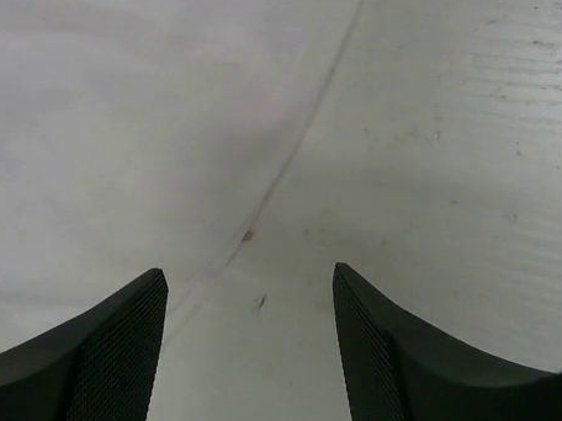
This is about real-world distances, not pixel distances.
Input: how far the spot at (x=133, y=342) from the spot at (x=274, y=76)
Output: 0.108m.
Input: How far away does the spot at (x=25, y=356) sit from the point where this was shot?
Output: 0.081m.
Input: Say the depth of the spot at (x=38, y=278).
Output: 0.237m.
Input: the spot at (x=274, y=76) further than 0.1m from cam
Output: Yes.
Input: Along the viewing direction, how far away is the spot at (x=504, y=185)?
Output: 0.152m.
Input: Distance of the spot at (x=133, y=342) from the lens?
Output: 0.112m.
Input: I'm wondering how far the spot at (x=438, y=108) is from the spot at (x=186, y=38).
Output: 0.100m.
